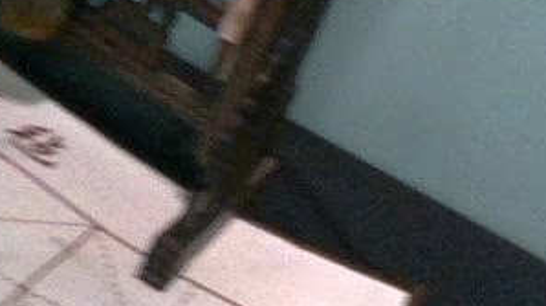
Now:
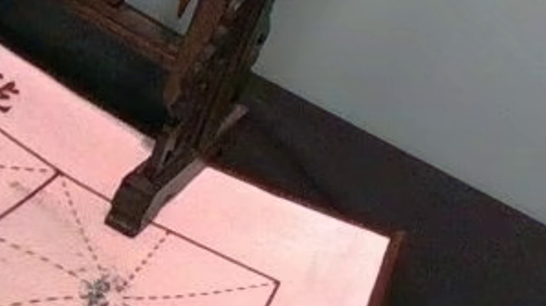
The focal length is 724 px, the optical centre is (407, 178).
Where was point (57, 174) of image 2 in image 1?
[95, 229]
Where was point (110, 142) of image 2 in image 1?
[146, 196]
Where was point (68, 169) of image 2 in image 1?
[106, 223]
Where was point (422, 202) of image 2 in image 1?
[445, 252]
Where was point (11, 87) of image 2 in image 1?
[57, 142]
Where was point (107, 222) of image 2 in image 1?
[138, 277]
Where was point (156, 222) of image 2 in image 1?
[186, 276]
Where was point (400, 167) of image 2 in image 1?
[425, 215]
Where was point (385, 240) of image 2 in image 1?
[404, 295]
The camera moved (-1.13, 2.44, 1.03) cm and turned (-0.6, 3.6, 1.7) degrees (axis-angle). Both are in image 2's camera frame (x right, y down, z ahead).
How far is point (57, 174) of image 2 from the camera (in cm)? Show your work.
In image 1: (95, 229)
Lens distortion: small
Corrected for the turn = (95, 229) rotated by (0.6, -3.6, -1.7) degrees = (41, 233)
Disparity in y = 233 - 174 = 59 px
Pixels from centre = 233 - 178 = 55 px
Depth = (focal length · move down - pixels from centre · move ahead) / disparity = (724 · 2.44 - 55 · 1.03) / 59 = (1766.56 - 56.65) / 59 = 1709.91 / 59 = 29.0 cm
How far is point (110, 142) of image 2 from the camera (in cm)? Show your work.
In image 1: (146, 196)
Lens distortion: small
Corrected for the turn = (146, 196) rotated by (0.6, -3.6, -1.7) degrees = (94, 197)
Disparity in y = 197 - 142 = 55 px
Pixels from centre = 197 - 178 = 19 px
Depth = (focal length · move down - pixels from centre · move ahead) / disparity = (724 · 2.44 - 19 · 1.03) / 55 = (1766.56 - 19.57) / 55 = 1746.99 / 55 = 31.8 cm
